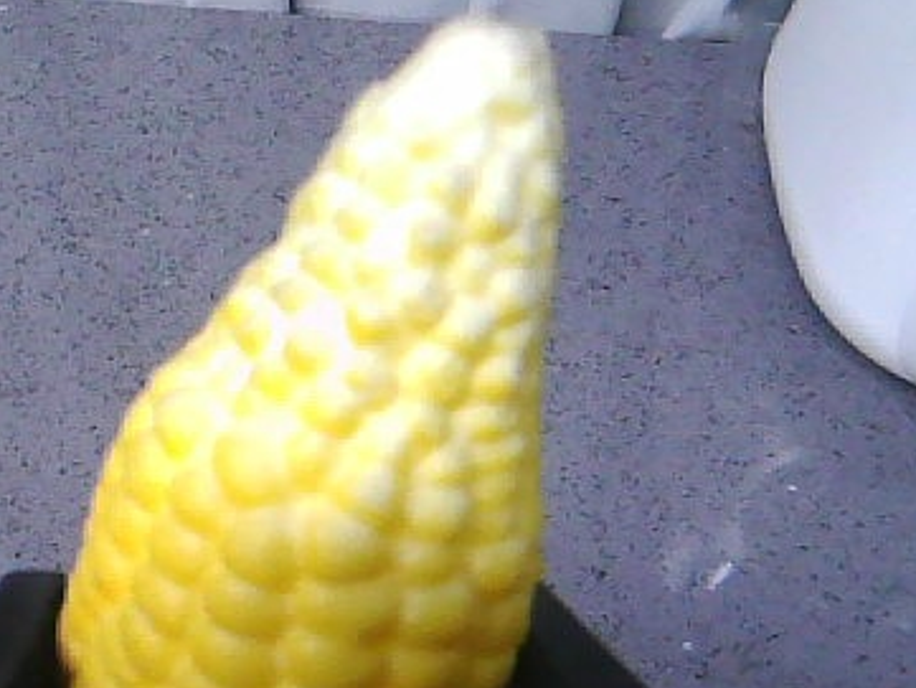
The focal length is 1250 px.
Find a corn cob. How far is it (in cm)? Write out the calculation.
Position in the image: (295, 613)
Opposite edges: (102, 475), (537, 576)
Apparent size = √((537 − 102)² + (576 − 475)²) = 447 px
Real size ≈ 3.6 cm
Depth = focal length × real size ÷ apparent size = 1250 × 3.6 ÷ 447 = 10.1 cm
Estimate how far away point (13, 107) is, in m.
0.567
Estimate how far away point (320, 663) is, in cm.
9.3
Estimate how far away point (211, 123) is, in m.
0.560
